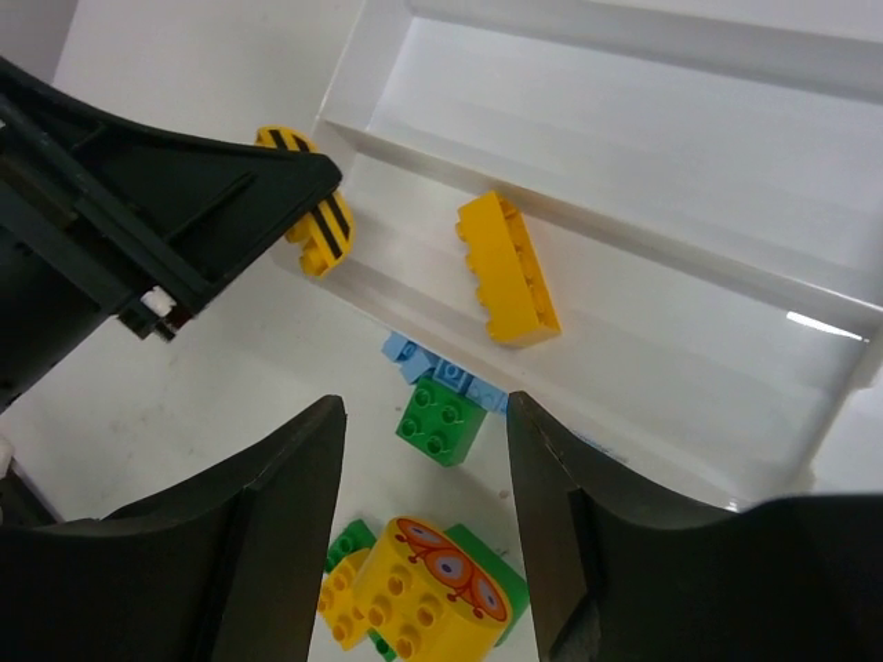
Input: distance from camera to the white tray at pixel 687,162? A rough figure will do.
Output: 22 cm
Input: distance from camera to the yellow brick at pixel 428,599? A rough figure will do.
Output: 21 cm
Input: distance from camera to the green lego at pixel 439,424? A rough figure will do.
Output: 25 cm
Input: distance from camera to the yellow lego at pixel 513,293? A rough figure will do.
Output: 22 cm
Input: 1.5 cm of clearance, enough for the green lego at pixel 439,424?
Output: no
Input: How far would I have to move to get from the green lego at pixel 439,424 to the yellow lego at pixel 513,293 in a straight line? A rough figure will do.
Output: 7 cm
